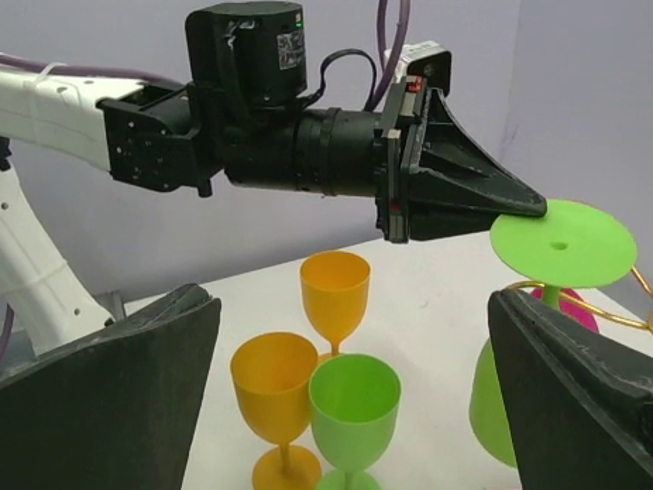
From where the picture was taken, the spot at pixel column 394, row 89 is about thirty-five centimetres away.
Given the spot at pixel column 114, row 116 and the spot at pixel column 460, row 389, the farther one from the lens is the spot at pixel column 460, row 389.
In terms of distance to the camera, between the spot at pixel column 100, row 264 and the spot at pixel column 344, row 324 the larger belongs to the spot at pixel column 100, row 264.
